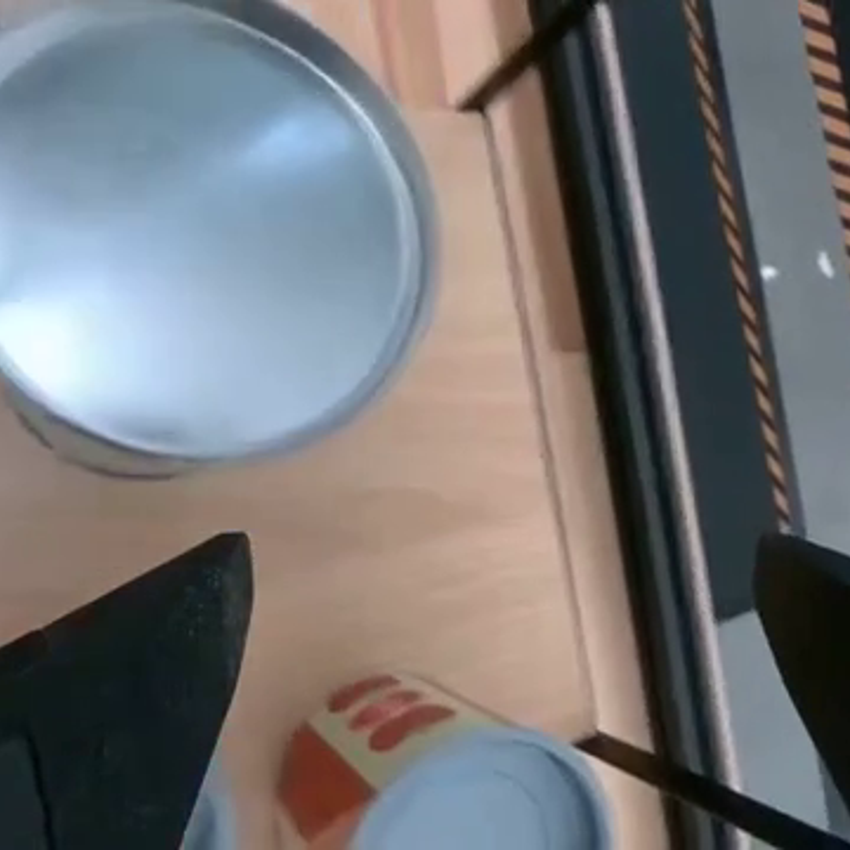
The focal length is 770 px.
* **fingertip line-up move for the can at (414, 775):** 2 cm left and 7 cm down
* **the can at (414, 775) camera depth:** 16 cm
